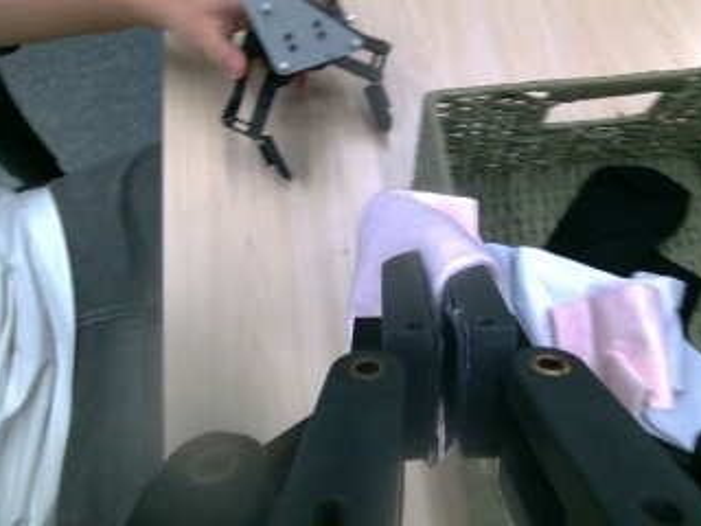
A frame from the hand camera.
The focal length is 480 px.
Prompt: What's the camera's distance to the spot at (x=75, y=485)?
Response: Around 16.6 inches.

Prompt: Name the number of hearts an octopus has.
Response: Three hearts

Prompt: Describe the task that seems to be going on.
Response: A gripper seems to be moving a soft fabric item into or out of a basket.

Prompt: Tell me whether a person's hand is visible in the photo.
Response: Yes, a person's hand is visible near the top of the photo.

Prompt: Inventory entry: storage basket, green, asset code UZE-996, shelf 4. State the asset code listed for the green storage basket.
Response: The asset code listed for the green storage basket is UZE-996.

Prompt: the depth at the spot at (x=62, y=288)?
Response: I'd estimate 17.9 inches.

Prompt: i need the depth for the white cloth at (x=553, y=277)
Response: Roughly 12.9 inches.

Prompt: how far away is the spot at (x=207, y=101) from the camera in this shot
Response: Depth: 17.7 inches.

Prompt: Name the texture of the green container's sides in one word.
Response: Woven

